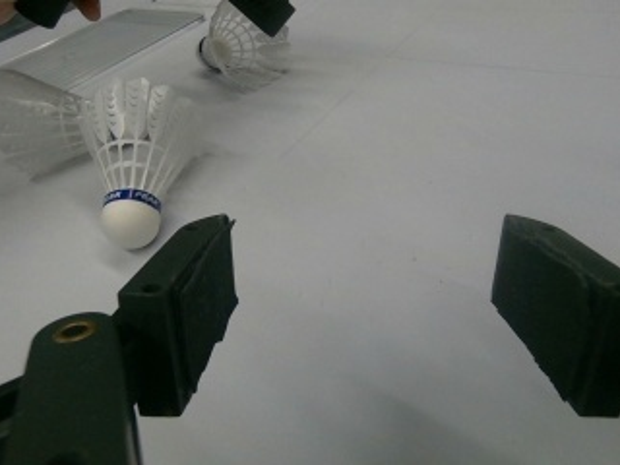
farther item, the spot at pixel (448,326) vs the spot at pixel (123,229): the spot at pixel (123,229)
spatial distance the spot at pixel (367,196) to the spot at pixel (123,229): 113 millimetres
measured distance the spot at pixel (545,200) to the spot at pixel (341,301): 102 millimetres
depth to the spot at pixel (367,196): 203 millimetres
the spot at pixel (355,281) camera range: 167 millimetres
measured depth of the spot at pixel (431,279): 161 millimetres
